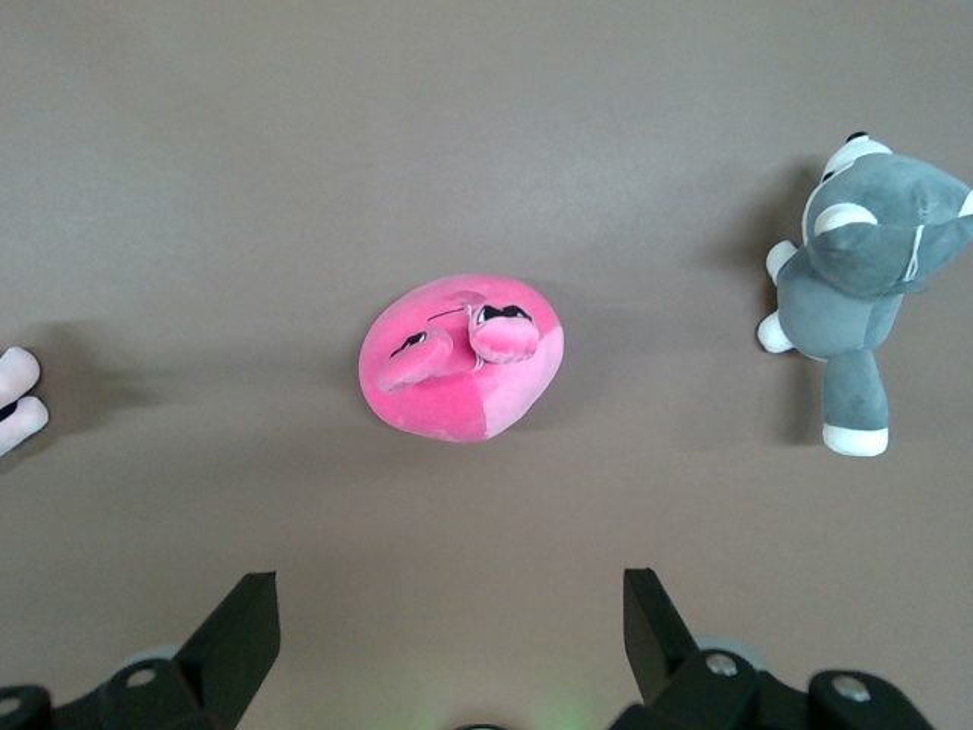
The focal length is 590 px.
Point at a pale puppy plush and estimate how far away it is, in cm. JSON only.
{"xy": [22, 411], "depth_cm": 59.5}
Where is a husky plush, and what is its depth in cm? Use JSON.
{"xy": [887, 221], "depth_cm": 44.1}
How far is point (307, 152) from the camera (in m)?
0.579
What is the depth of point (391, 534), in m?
0.649
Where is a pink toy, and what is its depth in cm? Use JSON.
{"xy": [461, 356], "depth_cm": 45.3}
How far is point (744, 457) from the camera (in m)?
0.630
